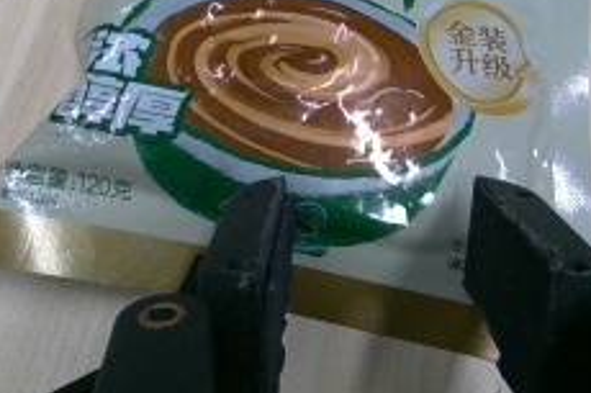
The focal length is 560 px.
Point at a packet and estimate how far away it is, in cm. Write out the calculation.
Location: (332, 24)
Opposite edges: (47, 118), (587, 118)
Apparent span = 587 − 47 = 540 px
Actual span ≈ 11.4 cm
Distance from the camera = focal length × actual span ÷ apparent span = 560 × 11.4 ÷ 540 = 11.8 cm
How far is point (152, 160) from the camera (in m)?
0.104
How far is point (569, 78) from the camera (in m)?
0.129
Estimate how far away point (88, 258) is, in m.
0.106
